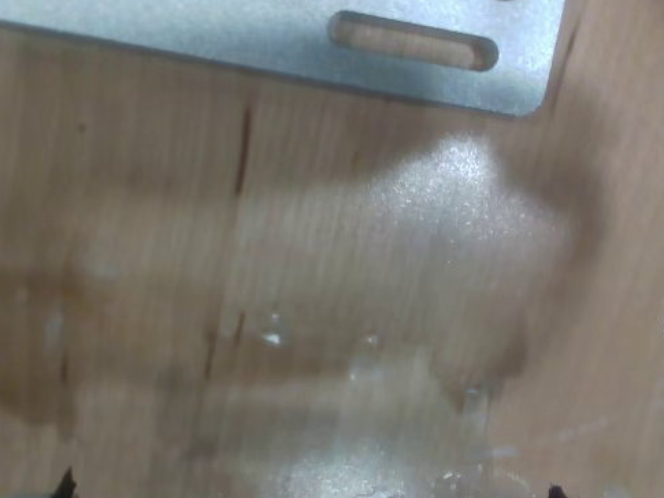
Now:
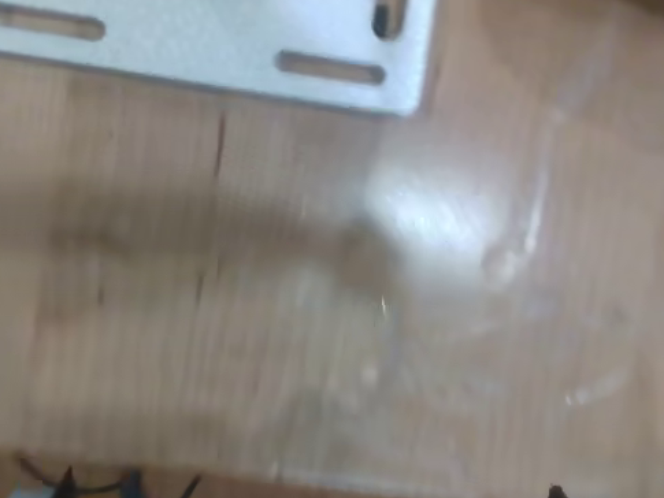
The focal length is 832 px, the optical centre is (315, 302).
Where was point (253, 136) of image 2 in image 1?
[293, 139]
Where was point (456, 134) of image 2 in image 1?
[592, 143]
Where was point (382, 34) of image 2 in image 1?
out of view
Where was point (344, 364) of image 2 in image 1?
[409, 464]
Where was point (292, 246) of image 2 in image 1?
[343, 300]
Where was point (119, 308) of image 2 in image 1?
[92, 382]
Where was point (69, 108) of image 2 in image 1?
[17, 92]
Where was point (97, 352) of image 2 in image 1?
[61, 442]
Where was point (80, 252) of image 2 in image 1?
[35, 303]
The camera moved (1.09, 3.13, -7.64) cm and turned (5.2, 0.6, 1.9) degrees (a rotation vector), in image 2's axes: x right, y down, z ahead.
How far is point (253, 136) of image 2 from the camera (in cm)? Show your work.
Same point in image 1: (293, 139)
Lens distortion: small
Without the rotation = (293, 139) rotated by (-5.2, -0.6, -1.9) degrees = (281, 217)
Shift in y = 217 - 136 = 81 px
Pixels from centre = 217 - 302 = -85 px
Depth = (focal length · move down - pixels from centre · move ahead) / shift = (832 · 3.13 - (-85) · (-7.64)) / 81 = (2604.16 - 649.4) / 81 = 1954.76 / 81 = 24.1 cm
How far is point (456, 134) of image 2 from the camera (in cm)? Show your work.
Same point in image 1: (592, 143)
Lens distortion: small
Without the rotation = (592, 143) rotated by (-5.2, -0.6, -1.9) degrees = (575, 212)
Shift in x = 575 - 456 = 119 px
Pixels from centre = 575 - 315 = 260 px
Depth = (focal length · move right - pixels from centre · move ahead) / shift = (832 · 1.09 - 260 · (-7.64)) / 119 = (906.88 - (-1986.4)) / 119 = 2893.28 / 119 = 24.3 cm
